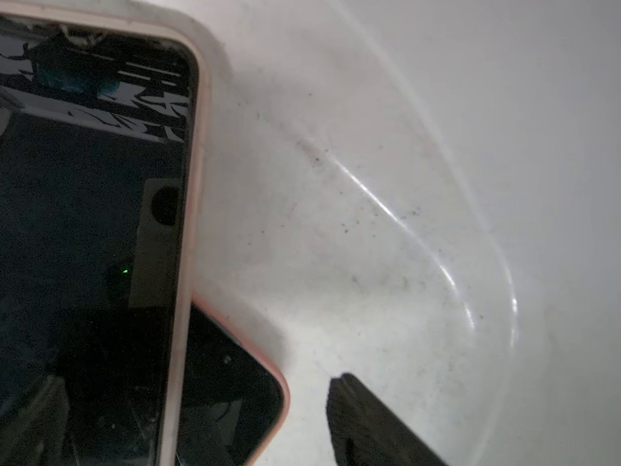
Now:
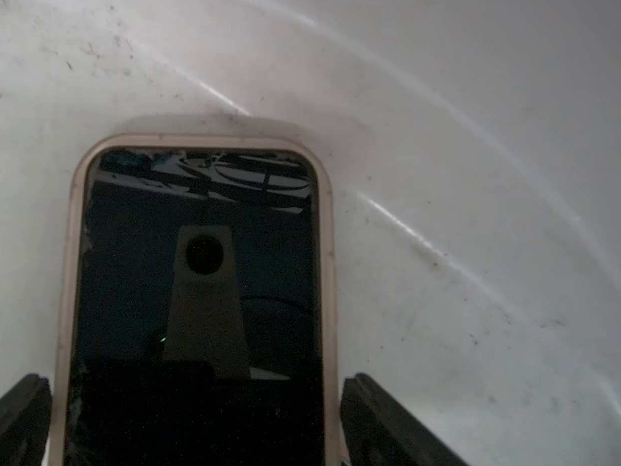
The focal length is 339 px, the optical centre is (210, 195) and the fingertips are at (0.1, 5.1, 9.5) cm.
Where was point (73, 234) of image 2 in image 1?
out of view
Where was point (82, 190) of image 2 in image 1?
out of view
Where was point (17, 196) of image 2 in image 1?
out of view
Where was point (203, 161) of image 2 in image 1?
[85, 45]
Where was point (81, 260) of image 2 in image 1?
out of view
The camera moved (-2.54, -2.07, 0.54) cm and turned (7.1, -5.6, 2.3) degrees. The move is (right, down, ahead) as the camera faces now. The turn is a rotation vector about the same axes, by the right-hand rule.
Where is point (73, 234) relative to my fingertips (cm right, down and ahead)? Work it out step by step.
In image 1: out of view, so can't triangulate
Depth by eye ≈ 9.8 cm
Right of the camera = (x - centre x) * depth / focal length = (73 - 210) * 9.8 / 339 = -4.0 cm
Down from the camera = (y - centre y) * depth / focal length = (234 - 195) * 9.8 / 339 = 1.1 cm
From the fingertips = (right, down, depth) - fingertips = (-4.0, 1.1, 9.8) - (0.1, 5.1, 9.5) = (-4.1, -4.0, 0.3) cm
Between the fingers? no
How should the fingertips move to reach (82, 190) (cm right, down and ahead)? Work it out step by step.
In image 1: out of view, so can't triangulate
Depth by eye ≈ 9.9 cm
Right of the camera = (x - centre x) * depth / focal length = (82 - 210) * 9.9 / 339 = -3.7 cm
Down from the camera = (y - centre y) * depth / focal length = (190 - 195) * 9.9 / 339 = -0.1 cm
From the fingertips = (right, down, depth) - fingertips = (-3.7, -0.1, 9.9) - (0.1, 5.1, 9.5) = (-3.8, -5.2, 0.4) cm
Between the fingers? no
